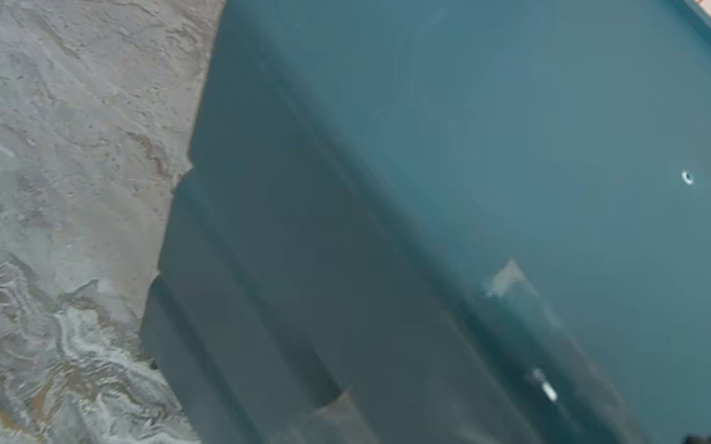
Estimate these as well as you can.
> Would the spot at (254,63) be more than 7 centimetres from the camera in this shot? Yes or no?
yes
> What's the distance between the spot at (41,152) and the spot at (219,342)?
20.2 centimetres
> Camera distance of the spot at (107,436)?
Roughly 28.2 centimetres from the viewpoint.
